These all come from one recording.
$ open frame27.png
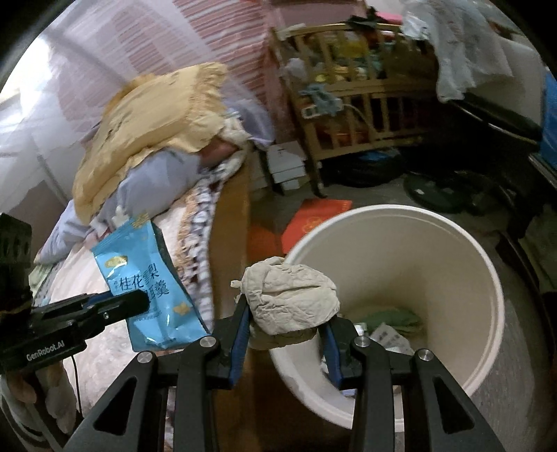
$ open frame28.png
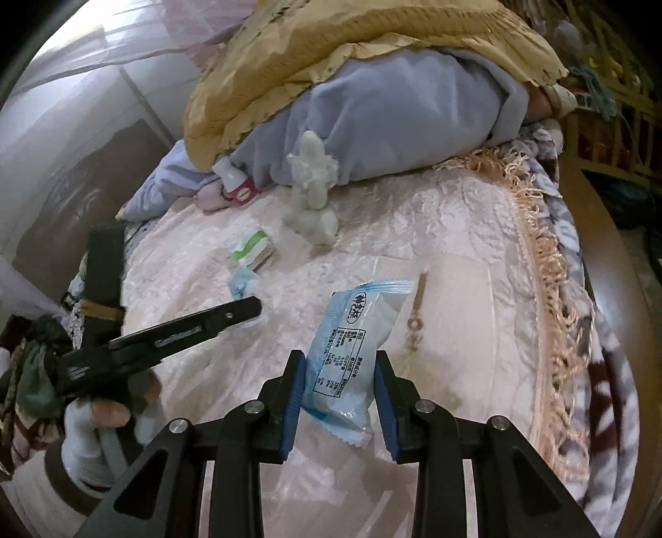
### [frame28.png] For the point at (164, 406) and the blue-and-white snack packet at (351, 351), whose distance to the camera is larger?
I'd go with the point at (164, 406).

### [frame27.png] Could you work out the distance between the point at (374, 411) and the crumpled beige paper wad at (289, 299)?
~6.4 cm

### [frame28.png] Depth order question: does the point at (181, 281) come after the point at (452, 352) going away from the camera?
Yes

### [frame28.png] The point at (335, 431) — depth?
10.6 cm from the camera.

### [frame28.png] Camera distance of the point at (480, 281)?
Close to 15.4 cm.

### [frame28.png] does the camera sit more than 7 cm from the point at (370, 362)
Yes

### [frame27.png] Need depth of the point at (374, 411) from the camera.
Maybe 4.3 cm.

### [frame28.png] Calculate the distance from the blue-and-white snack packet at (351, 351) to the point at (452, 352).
approx 7.1 cm

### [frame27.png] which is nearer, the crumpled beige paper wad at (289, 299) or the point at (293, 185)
The crumpled beige paper wad at (289, 299) is nearer the lens.

